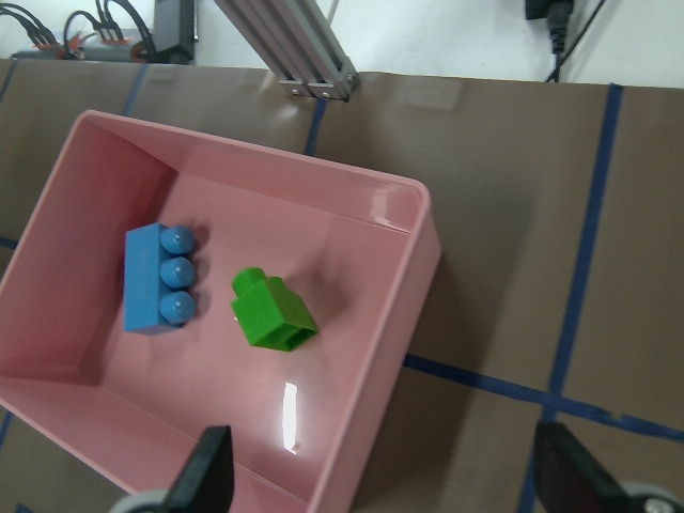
* **pixel x=328, y=131 depth value:** 452mm
* **pixel x=398, y=199 depth value:** 332mm
* **farther object (pixel x=422, y=340 | pixel x=45, y=277):** Pixel x=45, y=277
* **depth to pixel x=24, y=382:** 420mm
* **measured depth of pixel x=431, y=475:** 348mm
* **camera range to pixel x=264, y=378:** 410mm
* **3D distance between pixel x=45, y=277 and pixel x=328, y=131:** 281mm
